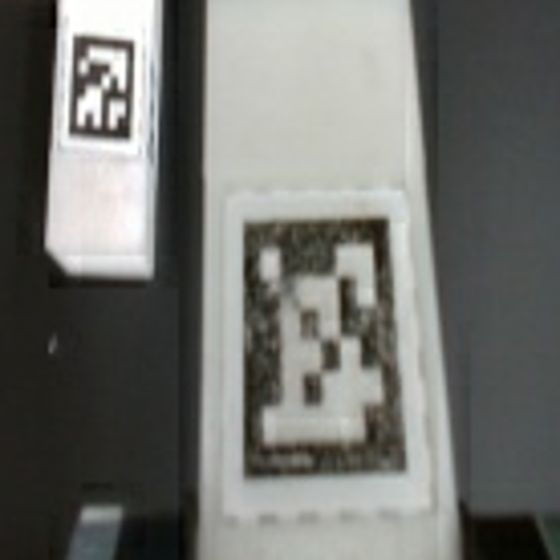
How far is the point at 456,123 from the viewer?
244mm

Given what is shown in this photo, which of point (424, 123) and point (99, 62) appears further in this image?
point (424, 123)

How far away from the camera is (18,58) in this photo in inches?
8.99

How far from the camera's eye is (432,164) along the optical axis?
24.2 centimetres

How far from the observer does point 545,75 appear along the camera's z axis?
0.820ft

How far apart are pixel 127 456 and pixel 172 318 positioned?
0.099ft

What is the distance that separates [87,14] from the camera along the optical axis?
7.96 inches

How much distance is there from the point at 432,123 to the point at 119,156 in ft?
0.385

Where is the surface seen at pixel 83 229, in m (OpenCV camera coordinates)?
(-0.060, -0.009, 0.197)

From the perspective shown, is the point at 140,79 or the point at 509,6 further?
the point at 509,6

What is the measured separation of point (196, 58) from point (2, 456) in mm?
102

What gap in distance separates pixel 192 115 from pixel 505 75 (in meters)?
0.121

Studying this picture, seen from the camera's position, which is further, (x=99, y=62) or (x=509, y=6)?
(x=509, y=6)

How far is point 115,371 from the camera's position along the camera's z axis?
223 millimetres

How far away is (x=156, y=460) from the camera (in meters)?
0.222

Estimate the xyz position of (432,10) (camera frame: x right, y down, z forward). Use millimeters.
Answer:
(60, -59, 248)

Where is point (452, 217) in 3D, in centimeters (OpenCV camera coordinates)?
(6.5, -1.3, 24.1)

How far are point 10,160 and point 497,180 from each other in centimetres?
17.9

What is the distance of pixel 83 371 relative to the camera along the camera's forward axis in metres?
0.222

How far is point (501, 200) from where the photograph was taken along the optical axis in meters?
0.243
